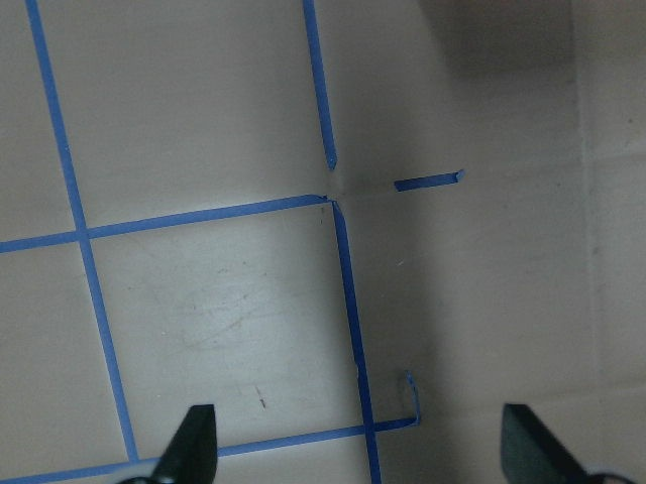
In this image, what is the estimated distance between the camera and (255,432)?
473 millimetres

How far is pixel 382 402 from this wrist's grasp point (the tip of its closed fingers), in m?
0.334

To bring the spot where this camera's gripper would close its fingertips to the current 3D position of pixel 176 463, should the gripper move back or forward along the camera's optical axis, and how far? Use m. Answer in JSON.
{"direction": "back", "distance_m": 0.048}

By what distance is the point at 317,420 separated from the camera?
0.475 meters

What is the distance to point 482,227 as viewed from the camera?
1.483 feet

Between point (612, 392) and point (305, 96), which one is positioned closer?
point (305, 96)

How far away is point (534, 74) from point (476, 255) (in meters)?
0.176

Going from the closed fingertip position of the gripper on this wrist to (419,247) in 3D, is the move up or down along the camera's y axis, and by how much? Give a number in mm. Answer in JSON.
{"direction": "up", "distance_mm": 54}

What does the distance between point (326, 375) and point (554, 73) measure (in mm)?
361

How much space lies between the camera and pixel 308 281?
45.3cm

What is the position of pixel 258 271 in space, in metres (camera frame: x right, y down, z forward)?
(-0.064, 0.027, 0.450)

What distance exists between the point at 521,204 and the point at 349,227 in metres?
0.167

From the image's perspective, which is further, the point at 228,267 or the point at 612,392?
the point at 612,392

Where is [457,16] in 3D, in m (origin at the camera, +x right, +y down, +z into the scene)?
(0.119, -0.206, 0.422)

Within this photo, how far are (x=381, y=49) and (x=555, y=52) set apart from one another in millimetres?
162

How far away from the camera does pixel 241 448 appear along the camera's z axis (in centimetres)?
47.5

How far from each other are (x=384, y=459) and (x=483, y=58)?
40.5 cm

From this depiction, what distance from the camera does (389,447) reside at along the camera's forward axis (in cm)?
48.2

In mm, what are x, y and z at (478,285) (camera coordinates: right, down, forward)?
(151, 41, 461)

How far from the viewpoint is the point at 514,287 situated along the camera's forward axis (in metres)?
0.462

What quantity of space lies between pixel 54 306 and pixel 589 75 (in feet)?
1.805

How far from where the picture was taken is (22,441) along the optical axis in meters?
0.465

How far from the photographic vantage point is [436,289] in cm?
45.9

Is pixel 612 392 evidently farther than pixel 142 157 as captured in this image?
Yes

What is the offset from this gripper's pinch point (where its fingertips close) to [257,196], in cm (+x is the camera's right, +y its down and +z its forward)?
(-7.6, -10.2, 27.9)
